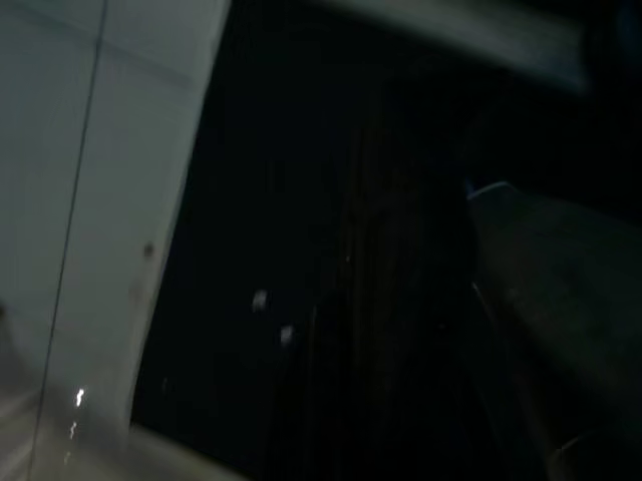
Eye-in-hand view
(1) In this picture, how far from the camera is the point at 195,463?
(A) 57.0 cm
(B) 92.3 cm
Solution: B
(2) In this picture, how far from the camera is the point at 308,410?
(A) 7.2 cm
(B) 5.1 cm
Solution: A
(3) What is the true 3D distance from the point at 308,410 to the point at 195,463?
(A) 101.9 cm
(B) 221.5 cm
Solution: A
